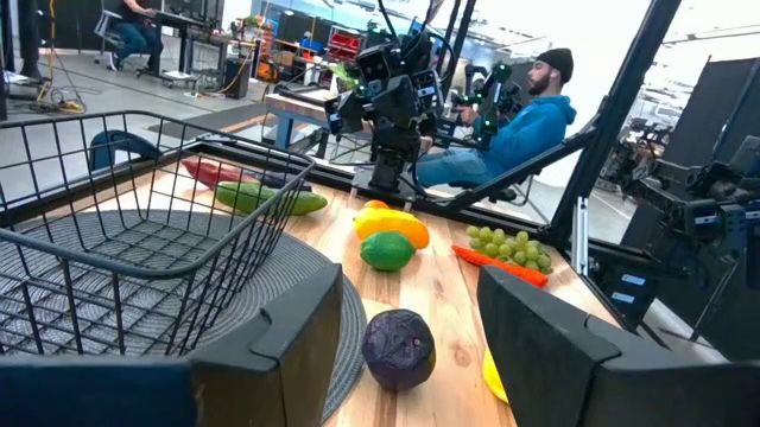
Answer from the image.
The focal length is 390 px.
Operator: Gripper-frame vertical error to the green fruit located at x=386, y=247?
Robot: 14.5 cm down.
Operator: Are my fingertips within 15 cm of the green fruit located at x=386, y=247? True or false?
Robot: False.
